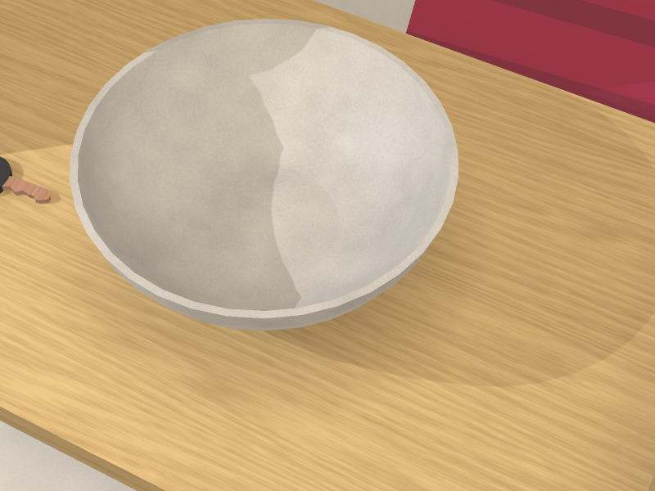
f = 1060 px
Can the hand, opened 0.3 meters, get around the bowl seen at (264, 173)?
Yes.
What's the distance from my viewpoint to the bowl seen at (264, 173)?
Approximately 0.462 meters.
